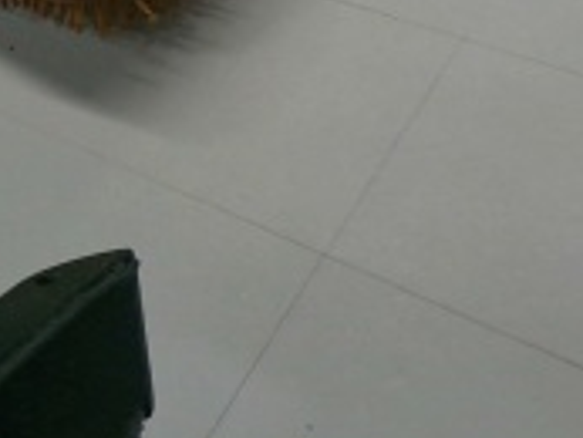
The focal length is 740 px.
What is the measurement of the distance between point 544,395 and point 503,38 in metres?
0.126

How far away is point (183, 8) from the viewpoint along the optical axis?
0.948 ft

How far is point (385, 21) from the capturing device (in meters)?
0.261

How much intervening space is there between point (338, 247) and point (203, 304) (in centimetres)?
4.2

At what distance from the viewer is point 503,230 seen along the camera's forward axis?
20.8 cm

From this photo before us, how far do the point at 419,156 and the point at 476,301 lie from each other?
5.3 cm

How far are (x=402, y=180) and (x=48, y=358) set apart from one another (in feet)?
0.533

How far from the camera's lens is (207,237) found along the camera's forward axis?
234 mm

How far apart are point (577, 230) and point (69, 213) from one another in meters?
0.160

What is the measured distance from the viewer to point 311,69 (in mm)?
258

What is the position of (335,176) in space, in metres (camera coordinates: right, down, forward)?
(0.015, -0.013, 0.233)

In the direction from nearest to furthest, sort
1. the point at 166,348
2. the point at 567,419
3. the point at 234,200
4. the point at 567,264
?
the point at 567,419 → the point at 567,264 → the point at 166,348 → the point at 234,200

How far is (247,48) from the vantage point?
27.0 cm

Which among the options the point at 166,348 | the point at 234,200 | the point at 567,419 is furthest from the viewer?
the point at 234,200

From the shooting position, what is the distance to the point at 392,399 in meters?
0.192

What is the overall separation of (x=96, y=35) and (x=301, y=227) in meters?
0.122

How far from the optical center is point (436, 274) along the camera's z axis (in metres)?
0.207

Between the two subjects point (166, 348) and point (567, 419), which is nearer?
point (567, 419)

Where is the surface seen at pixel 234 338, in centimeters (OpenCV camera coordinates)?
(-1.5, 3.4, 21.3)

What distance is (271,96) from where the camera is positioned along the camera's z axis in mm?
257

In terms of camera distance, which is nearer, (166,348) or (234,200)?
(166,348)

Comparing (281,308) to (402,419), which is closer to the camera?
(402,419)

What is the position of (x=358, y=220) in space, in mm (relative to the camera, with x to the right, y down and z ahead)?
(21, 1, 222)
